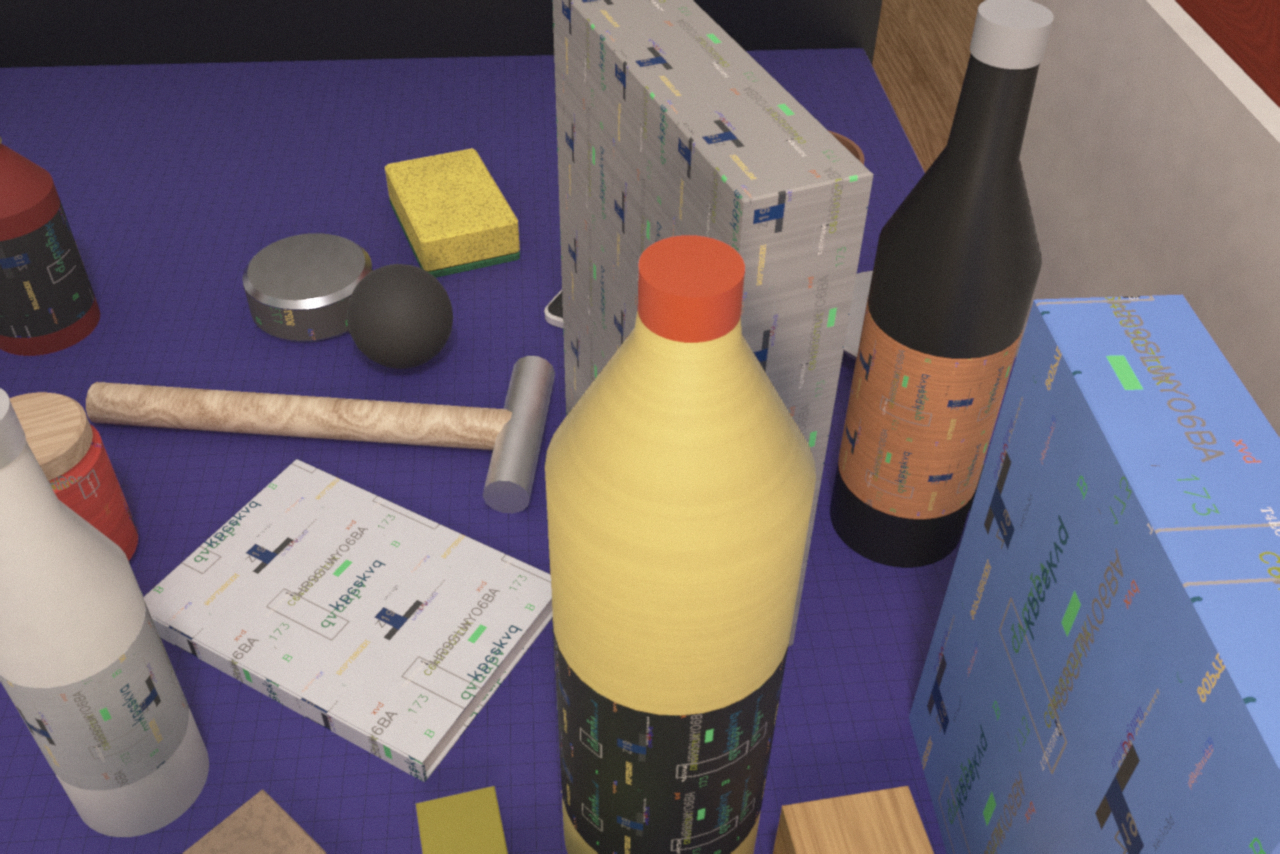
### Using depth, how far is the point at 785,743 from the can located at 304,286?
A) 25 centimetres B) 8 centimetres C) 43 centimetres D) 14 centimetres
C) 43 centimetres

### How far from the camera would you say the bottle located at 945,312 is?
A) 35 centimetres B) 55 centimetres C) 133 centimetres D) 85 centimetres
B) 55 centimetres

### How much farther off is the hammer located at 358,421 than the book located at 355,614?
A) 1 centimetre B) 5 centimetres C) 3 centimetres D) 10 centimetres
D) 10 centimetres

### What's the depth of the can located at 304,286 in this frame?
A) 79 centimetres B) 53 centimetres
A) 79 centimetres

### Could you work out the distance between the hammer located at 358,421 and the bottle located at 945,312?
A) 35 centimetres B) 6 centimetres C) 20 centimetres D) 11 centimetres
A) 35 centimetres

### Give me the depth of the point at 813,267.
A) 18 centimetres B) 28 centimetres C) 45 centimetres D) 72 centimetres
C) 45 centimetres

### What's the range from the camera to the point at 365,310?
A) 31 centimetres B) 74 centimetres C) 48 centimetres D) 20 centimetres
B) 74 centimetres

